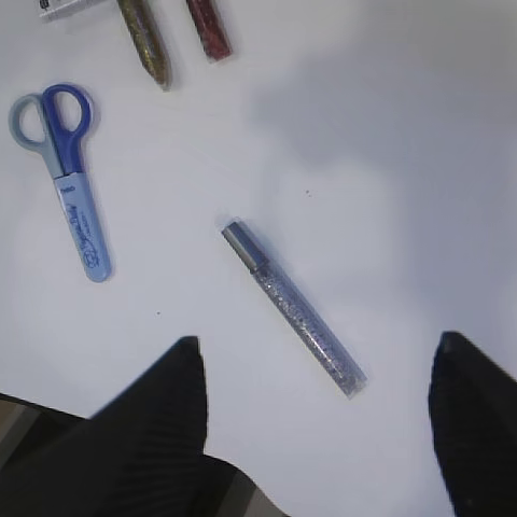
**Question:** Suppose the planner flips the frame vertically. Which side, right or left, holds the blue scissors?
**Answer:** Left.

**Question:** After giving the photo a quarter turn to the right, is the gripper above or below the blue scissors?
**Answer:** Below.

